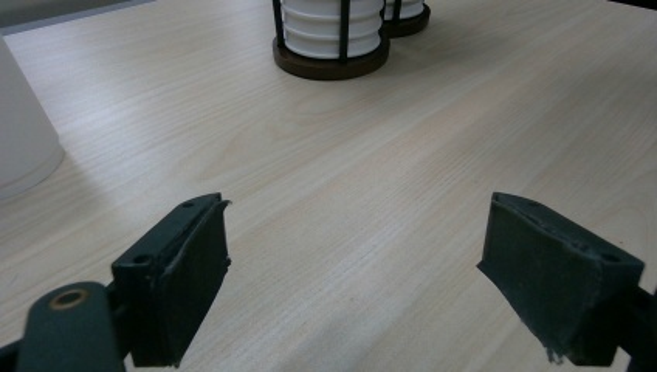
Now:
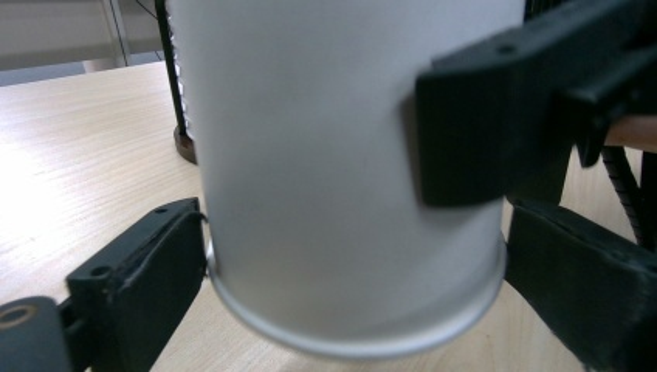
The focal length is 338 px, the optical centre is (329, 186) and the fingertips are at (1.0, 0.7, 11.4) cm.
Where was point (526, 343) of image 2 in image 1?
out of view
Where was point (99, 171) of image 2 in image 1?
[192, 89]
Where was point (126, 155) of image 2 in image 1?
[218, 73]
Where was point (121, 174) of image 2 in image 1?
[216, 90]
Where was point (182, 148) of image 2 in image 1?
[281, 59]
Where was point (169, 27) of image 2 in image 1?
out of view
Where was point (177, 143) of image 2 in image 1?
[275, 55]
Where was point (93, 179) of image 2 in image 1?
[186, 97]
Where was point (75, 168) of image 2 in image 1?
[166, 88]
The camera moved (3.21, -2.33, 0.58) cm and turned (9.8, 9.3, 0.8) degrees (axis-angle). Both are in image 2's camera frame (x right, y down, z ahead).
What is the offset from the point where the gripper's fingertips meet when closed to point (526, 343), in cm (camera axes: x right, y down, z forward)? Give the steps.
Match in image 1: out of view, so can't triangulate
Estimated depth ≈ 16.3 cm
Right of the camera ≈ 9.6 cm
Down from the camera ≈ 7.7 cm
From the fingertips = (right, down, depth) - fingertips = (9.6, 7.7, 16.3) - (1.0, 0.7, 11.4) = (8.6, 7.0, 4.9) cm
Would closing now pinch that exact spot? no
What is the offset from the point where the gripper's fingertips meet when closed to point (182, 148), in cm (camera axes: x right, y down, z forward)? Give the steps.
Match in image 1: (281, 59)
Lens distortion: small
Without the rotation = (281, 59) rotated by (-9.8, -9.3, -0.8) degrees = (225, 119)
Shift in x = 225 - 182 = 43 px
Pixels from centre = 225 - 329 = -104 px
Depth = (focal length · move right - pixels from centre · move ahead) / shift = (338 · 3.21 - (-104) · 0.58) / 43 = (1084.98 - (-60.32)) / 43 = 1145.3 / 43 = 26.6 cm
Right of the camera = (x - centre x) · depth / focal length = (182 - 329) · 26.6 / 338 = -11.6 cm
Down from the camera = (y - centre y) · depth / focal length = (148 - 186) · 26.6 / 338 = -3.0 cm
From the fingertips = (right, down, depth) - fingertips = (-11.6, -3.0, 26.6) - (1.0, 0.7, 11.4) = (-12.6, -3.7, 15.2) cm
Would closing now pinch that exact spot? no
